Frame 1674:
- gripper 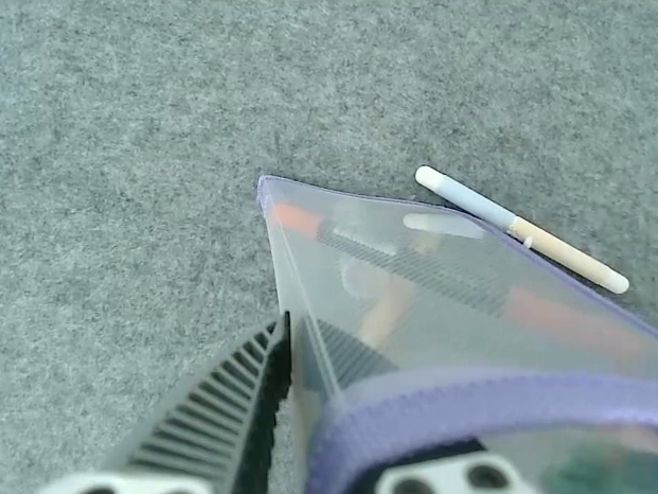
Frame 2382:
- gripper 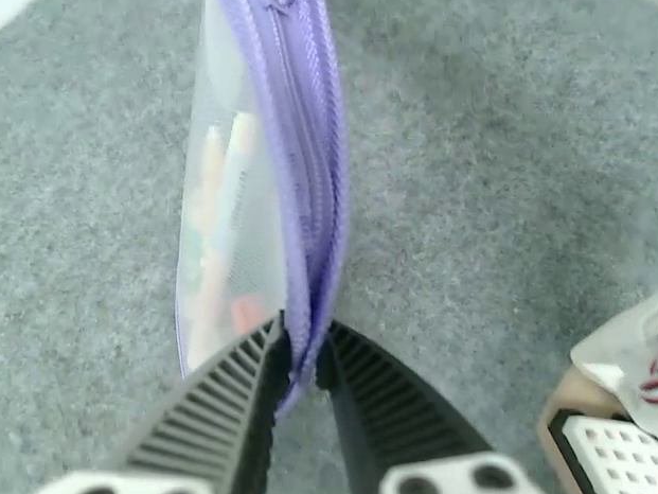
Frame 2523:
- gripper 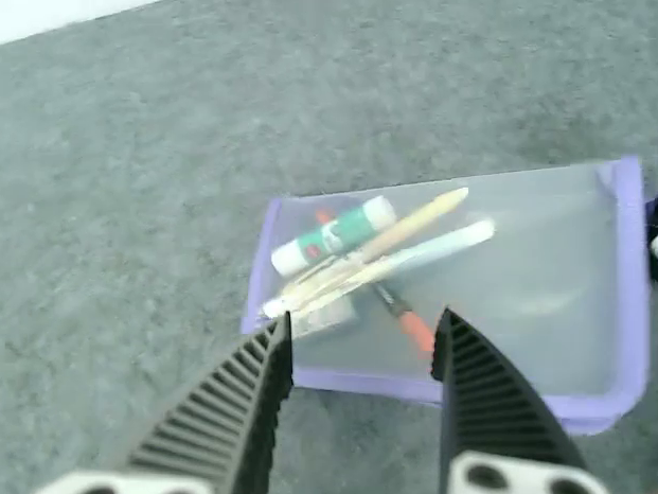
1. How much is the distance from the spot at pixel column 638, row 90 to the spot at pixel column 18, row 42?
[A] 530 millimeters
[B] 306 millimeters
[A]
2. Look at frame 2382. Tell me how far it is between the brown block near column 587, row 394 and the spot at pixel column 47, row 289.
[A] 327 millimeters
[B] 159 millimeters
[A]
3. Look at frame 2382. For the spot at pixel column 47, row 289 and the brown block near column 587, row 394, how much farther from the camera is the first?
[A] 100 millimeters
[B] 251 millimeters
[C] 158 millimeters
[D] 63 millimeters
[D]
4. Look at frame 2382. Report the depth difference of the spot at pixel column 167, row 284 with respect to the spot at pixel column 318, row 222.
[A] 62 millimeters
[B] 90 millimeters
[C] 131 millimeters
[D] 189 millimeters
[D]
